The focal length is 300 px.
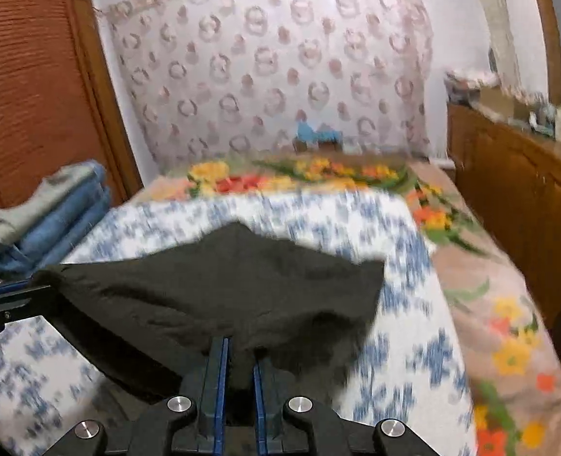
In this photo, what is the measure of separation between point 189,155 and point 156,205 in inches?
71.41

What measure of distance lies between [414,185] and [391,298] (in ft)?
3.201

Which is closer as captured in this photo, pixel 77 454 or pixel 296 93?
pixel 77 454

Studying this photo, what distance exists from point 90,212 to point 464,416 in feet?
1.899

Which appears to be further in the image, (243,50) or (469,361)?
(243,50)

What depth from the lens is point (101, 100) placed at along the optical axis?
3.860 ft

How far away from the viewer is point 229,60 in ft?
6.046

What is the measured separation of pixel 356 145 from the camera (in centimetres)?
202.2

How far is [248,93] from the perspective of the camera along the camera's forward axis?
6.416 ft

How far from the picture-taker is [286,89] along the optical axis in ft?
6.305

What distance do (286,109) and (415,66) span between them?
94.7 cm

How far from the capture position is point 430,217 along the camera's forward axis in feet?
2.967

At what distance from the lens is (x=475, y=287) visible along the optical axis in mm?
613

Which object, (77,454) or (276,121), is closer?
(77,454)

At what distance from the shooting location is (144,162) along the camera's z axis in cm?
222.4

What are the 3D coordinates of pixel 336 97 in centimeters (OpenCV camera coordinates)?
(39.3, -86.9, 190.1)

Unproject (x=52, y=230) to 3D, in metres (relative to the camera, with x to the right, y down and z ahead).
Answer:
(-0.350, -0.009, 0.382)

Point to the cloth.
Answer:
(220, 288)
